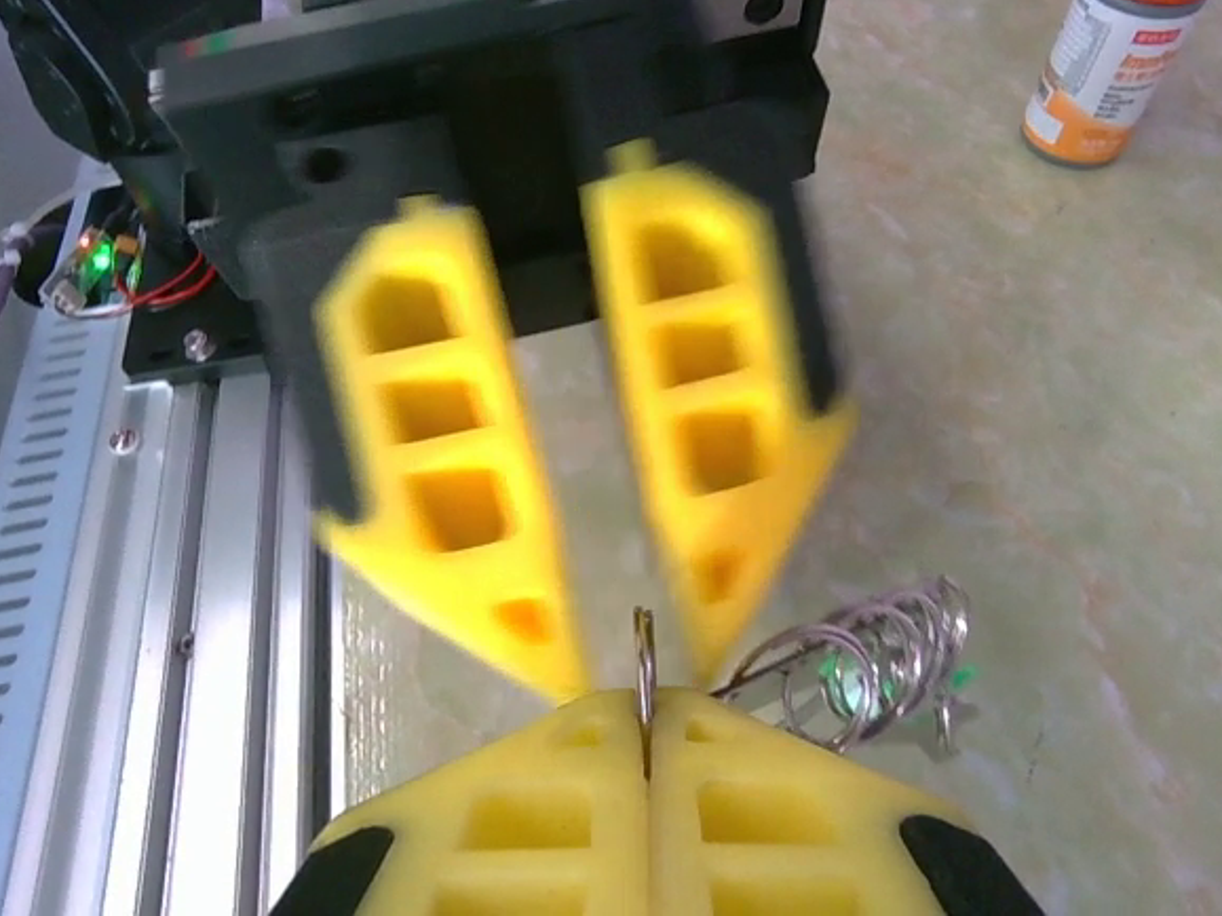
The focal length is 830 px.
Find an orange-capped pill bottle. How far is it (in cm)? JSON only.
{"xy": [1121, 34], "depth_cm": 36.6}
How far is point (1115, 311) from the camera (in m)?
0.371
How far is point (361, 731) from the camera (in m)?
0.275
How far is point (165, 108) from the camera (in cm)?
10.1
